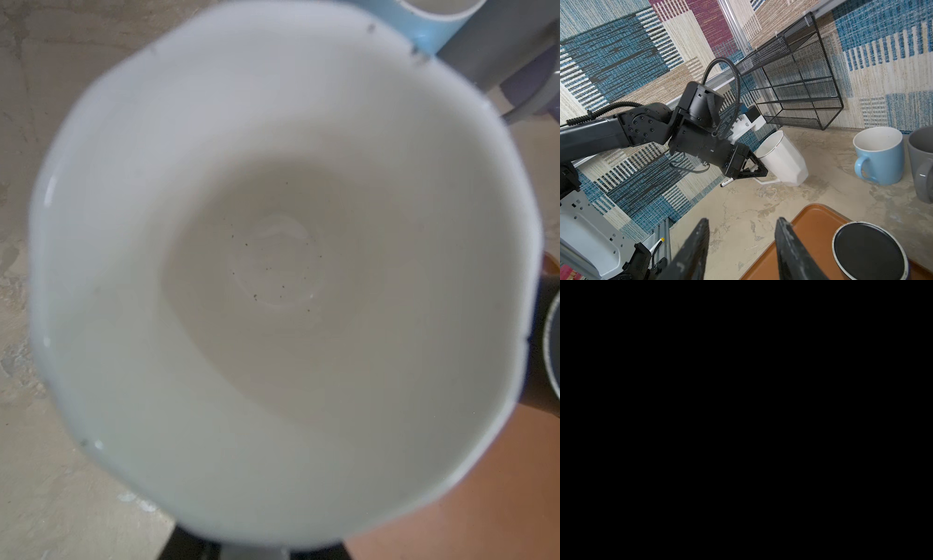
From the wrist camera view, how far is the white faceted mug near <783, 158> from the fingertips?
From the end effector fingertips to the white faceted mug near <783, 158> it is 25.2 cm.
